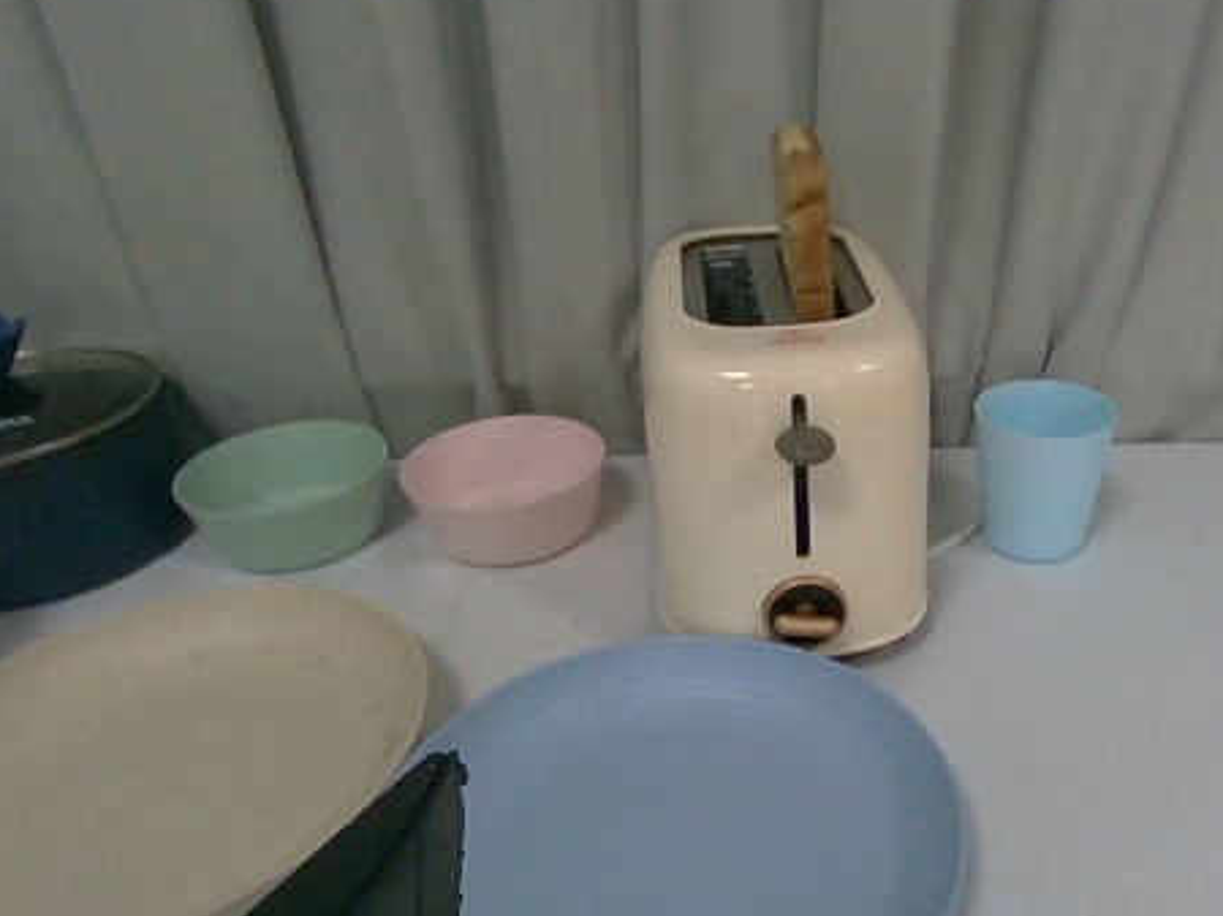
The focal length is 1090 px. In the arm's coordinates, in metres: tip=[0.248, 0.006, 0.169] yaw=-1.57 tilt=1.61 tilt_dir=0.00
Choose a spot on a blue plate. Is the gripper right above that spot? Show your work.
Blue plate: at (716, 841)
Where the gripper would land: below the image
Offset right in the image ≈ -0.040 m
Offset up in the image ≈ 0.245 m
Image right, in the arm's axes = (cos(yaw), sin(yaw)) = (cos(-1.57), sin(-1.57)) = (0.001, -1.000)
Image up, in the arm's axes = (-sin(yaw), cos(yaw)) = (1.000, 0.001)
Move = offset right × image right + offset up × image up = -0.040 × (0.001, -1.000) + 0.245 × (1.000, 0.001) = (0.245, 0.040) m
New position = tip + move = (0.248, 0.006) + (0.245, 0.040) = (0.493, 0.046) m
Distance to move = √(0.245² + 0.040²) = 0.248 m
Lined up (within 0.02 m)? 0.248 ≥ 0.02, so no
